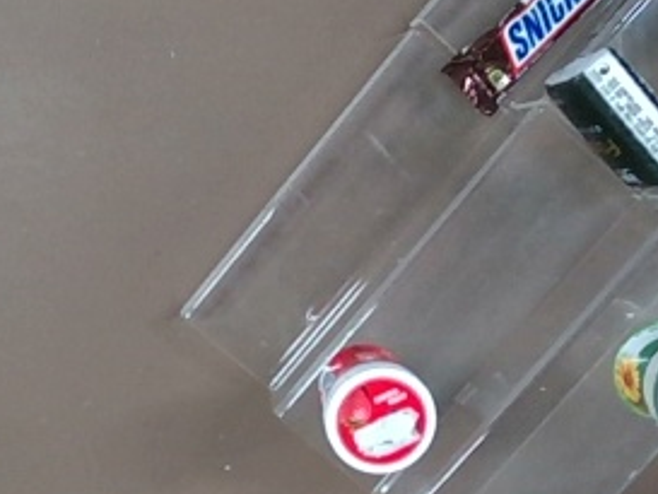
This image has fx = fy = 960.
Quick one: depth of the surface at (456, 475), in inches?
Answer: approx. 24.4 inches
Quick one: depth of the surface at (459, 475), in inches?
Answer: approx. 24.4 inches
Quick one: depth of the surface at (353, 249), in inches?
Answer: approx. 24.3 inches
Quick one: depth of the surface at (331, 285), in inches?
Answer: approx. 24.3 inches
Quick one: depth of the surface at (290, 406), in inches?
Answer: approx. 23.7 inches
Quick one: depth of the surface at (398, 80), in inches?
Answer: approx. 23.8 inches
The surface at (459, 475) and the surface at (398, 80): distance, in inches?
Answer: approx. 10.0 inches
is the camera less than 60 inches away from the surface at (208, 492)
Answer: yes
